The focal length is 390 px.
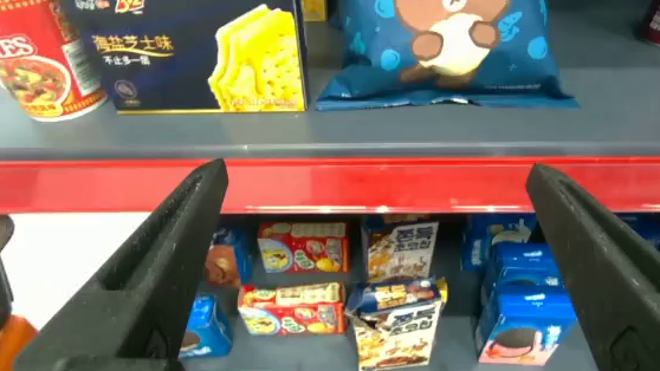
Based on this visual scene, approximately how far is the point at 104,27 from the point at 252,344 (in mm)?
459

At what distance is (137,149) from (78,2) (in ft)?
0.344

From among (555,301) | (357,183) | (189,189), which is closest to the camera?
(189,189)

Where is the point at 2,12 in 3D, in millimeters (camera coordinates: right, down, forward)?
(-219, -116, 269)

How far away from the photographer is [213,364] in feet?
1.832

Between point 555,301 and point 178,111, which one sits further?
point 555,301

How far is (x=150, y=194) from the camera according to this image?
0.988 feet

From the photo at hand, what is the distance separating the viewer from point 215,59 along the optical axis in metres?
0.292

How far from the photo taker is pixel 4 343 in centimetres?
32.2

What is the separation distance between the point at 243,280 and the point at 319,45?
15.19 inches

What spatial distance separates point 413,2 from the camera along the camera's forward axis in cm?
27.5

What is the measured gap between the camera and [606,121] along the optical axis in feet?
0.957

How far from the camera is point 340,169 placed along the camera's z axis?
27.8 cm

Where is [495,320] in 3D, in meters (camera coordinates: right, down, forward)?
(0.213, 0.175, 0.482)

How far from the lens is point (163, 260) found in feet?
0.289

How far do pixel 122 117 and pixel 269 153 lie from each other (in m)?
0.136

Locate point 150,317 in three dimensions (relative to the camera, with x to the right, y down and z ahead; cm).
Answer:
(-3.7, 2.7, 7.9)

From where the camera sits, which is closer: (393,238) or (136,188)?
(136,188)

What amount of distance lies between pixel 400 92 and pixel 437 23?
0.191 ft

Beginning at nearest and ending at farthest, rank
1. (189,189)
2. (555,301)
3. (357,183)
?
(189,189), (357,183), (555,301)

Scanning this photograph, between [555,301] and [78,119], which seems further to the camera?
[555,301]

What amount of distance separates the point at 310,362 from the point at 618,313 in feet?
1.737

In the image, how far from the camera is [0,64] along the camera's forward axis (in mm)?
291
